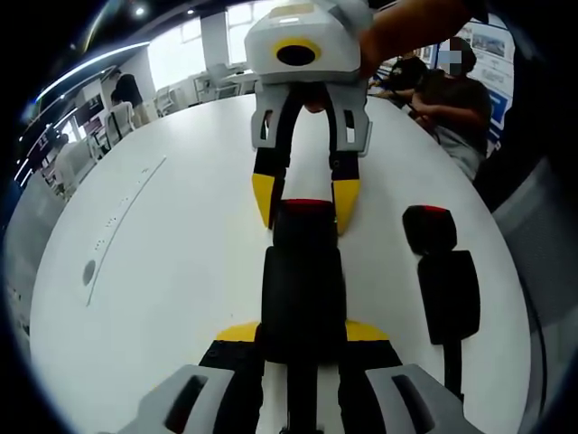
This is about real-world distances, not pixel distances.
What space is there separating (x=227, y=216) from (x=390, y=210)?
6.68 inches

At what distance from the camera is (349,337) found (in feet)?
0.278

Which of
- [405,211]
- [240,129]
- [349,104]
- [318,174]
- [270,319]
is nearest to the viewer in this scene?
[270,319]

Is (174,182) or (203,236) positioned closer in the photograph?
(203,236)

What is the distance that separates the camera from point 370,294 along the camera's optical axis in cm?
13.4

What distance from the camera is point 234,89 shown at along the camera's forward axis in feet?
5.462

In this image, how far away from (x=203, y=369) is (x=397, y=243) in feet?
0.567

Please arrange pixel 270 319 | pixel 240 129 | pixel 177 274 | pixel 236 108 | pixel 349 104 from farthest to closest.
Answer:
pixel 236 108 > pixel 240 129 > pixel 177 274 > pixel 349 104 > pixel 270 319

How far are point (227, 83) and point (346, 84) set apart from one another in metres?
2.255

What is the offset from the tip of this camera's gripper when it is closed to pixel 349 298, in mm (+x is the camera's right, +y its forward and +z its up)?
(35, 17, 9)

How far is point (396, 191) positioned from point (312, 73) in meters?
0.161

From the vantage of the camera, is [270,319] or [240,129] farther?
[240,129]

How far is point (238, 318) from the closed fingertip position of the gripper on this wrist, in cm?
4.7

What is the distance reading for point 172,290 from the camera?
135 mm

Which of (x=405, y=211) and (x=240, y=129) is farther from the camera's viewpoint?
(x=240, y=129)

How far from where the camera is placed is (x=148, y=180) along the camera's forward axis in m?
0.242

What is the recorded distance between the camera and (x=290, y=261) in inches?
4.68

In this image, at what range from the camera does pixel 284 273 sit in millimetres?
115

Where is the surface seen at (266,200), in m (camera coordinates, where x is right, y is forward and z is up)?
(-0.026, 0.161, 0.026)

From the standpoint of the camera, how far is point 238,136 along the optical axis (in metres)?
0.302

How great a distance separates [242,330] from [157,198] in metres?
0.225

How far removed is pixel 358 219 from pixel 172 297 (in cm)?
18.4

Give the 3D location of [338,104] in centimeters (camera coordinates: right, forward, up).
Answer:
(3.2, 12.5, 10.0)

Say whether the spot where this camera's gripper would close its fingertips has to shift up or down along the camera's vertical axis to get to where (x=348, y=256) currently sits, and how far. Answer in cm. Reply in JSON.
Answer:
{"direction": "up", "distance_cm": 3.8}

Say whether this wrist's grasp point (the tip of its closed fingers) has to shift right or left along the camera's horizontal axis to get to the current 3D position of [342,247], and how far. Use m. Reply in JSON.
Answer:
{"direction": "right", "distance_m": 0.035}

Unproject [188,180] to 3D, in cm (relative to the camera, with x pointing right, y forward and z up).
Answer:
(-15.1, 22.8, 7.0)

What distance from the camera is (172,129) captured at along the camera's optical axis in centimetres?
39.6
